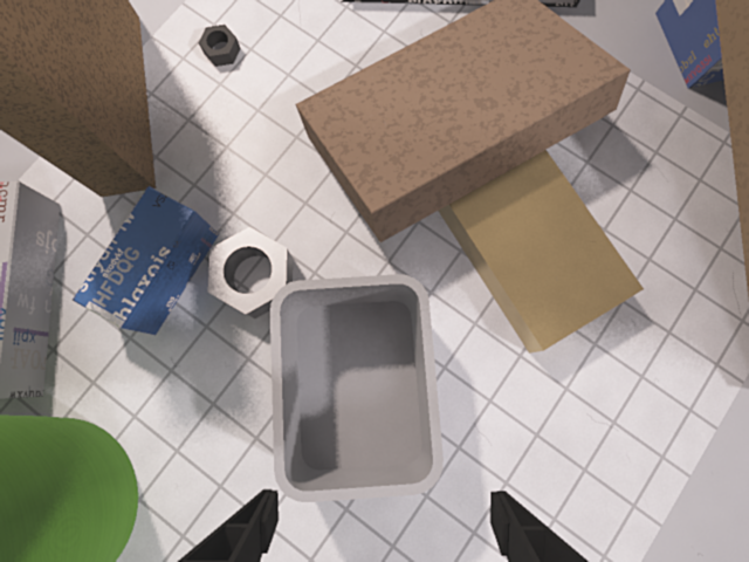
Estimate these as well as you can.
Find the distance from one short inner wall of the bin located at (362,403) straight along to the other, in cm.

8 cm

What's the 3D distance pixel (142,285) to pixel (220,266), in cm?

4 cm

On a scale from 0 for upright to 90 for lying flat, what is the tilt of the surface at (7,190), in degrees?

90°

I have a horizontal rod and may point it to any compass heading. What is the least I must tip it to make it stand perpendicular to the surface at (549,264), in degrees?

90°

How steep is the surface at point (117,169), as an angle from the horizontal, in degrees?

90°

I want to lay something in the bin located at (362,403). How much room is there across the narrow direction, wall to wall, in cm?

6 cm

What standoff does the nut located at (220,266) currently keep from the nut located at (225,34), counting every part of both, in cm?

11 cm

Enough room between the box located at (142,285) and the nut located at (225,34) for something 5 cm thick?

yes

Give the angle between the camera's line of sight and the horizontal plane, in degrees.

79°

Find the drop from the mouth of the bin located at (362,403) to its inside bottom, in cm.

5 cm

